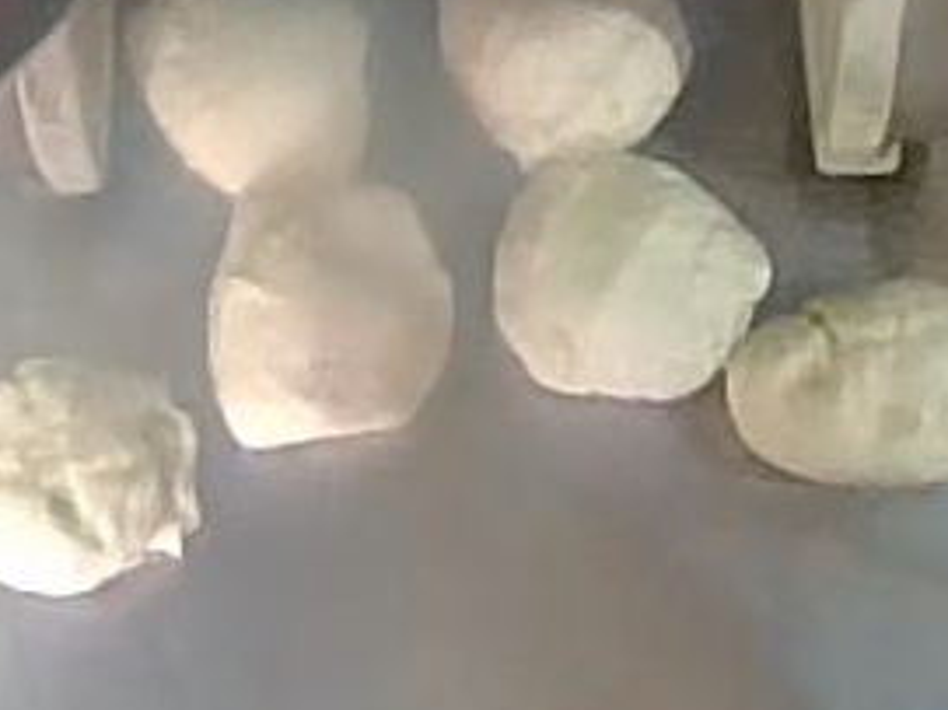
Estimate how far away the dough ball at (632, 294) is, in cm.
58.4
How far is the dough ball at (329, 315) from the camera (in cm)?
58.1
